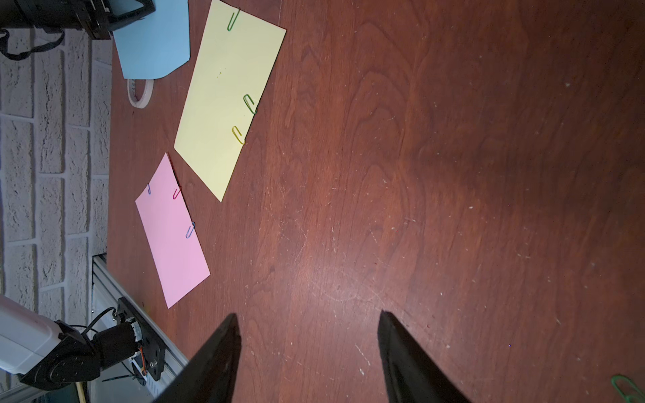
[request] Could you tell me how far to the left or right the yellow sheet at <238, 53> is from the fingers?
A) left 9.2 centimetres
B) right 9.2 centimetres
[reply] A
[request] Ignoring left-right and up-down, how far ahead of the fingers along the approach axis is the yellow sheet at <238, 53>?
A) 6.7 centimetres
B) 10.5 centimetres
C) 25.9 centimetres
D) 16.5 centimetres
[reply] C
